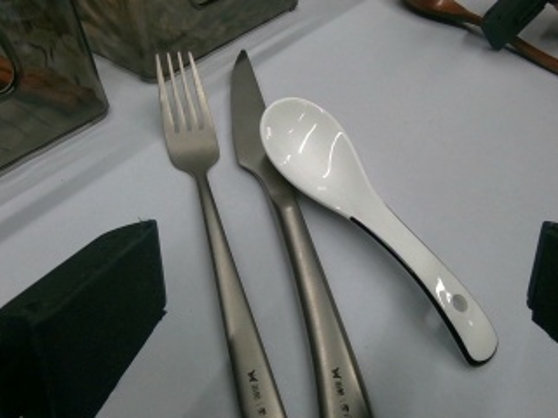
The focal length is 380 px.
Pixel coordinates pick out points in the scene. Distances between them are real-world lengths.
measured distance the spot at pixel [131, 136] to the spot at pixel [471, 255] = 16.8 cm
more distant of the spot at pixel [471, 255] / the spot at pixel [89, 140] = The spot at pixel [89, 140]
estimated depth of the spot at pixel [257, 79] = 23.0 cm
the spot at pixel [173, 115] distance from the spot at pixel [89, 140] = 4.1 cm
